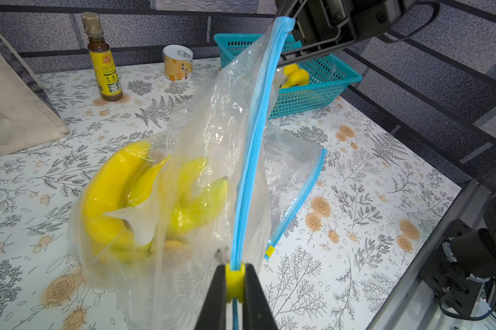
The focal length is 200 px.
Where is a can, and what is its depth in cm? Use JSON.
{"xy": [178, 63], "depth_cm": 49.9}
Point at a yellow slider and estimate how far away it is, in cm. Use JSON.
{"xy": [235, 281], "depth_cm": 8.1}
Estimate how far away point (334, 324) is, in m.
0.264
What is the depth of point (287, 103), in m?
0.483
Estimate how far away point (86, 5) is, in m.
0.451
